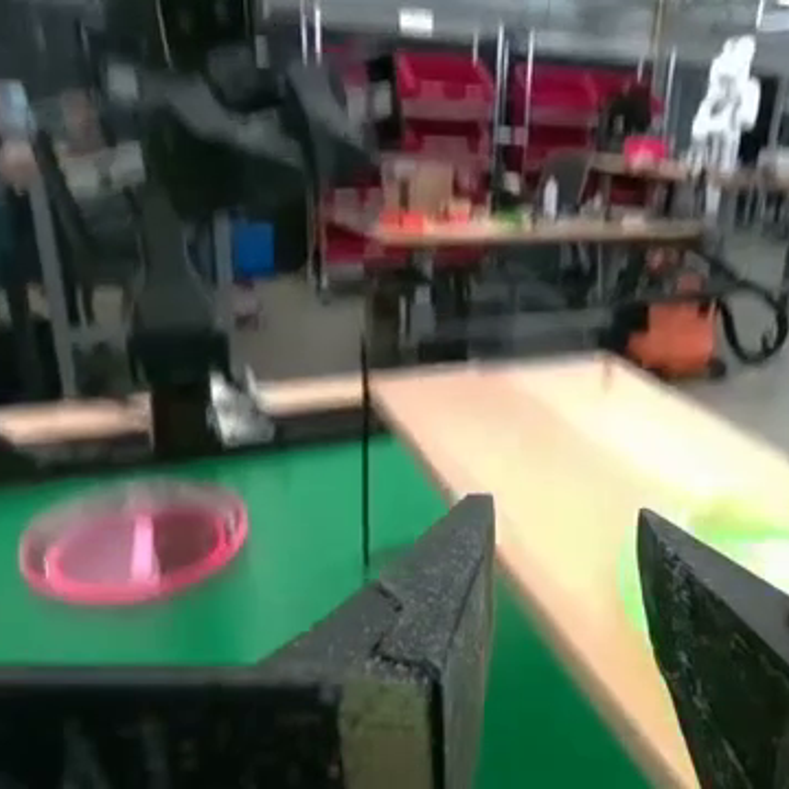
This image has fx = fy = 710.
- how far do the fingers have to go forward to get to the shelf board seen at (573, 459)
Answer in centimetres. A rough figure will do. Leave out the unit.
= 26
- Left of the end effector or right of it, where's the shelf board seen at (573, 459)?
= right
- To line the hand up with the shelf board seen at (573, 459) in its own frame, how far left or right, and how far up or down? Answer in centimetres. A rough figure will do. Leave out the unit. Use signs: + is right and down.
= 4, 11
